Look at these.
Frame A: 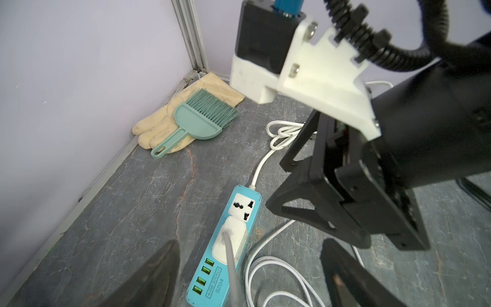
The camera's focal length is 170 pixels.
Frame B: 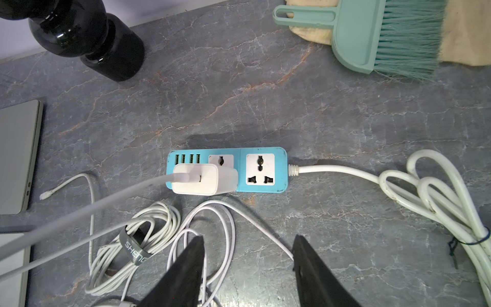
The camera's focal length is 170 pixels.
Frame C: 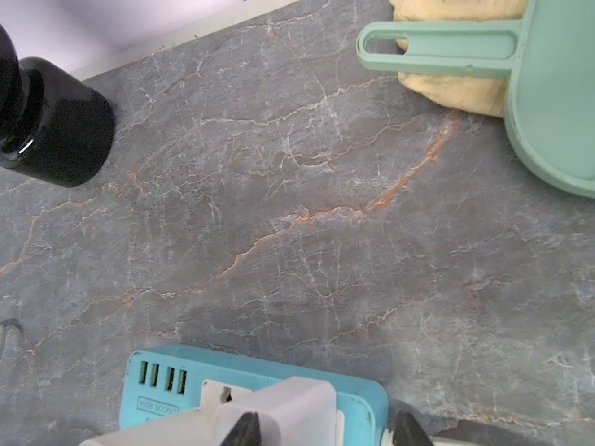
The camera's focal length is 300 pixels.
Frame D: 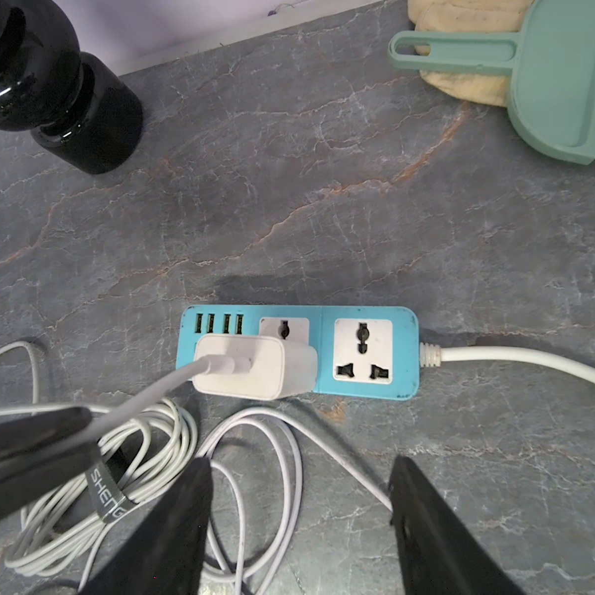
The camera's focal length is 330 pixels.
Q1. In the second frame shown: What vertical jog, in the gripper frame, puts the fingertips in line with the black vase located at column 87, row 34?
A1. Up 0.116 metres.

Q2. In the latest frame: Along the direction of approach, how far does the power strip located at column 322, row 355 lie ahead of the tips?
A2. About 0.100 metres.

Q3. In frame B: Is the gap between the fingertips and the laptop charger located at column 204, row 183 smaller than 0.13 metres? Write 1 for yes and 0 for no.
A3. 1

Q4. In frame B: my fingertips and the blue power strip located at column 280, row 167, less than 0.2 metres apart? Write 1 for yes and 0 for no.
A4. 1

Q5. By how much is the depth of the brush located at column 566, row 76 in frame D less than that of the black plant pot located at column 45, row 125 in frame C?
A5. 0.035 metres.

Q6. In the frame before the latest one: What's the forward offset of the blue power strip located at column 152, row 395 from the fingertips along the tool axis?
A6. About 0.064 metres.

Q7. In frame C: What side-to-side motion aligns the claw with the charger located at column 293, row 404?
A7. Left 0.010 metres.

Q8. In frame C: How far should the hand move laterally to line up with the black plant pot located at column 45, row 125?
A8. Left 0.218 metres.

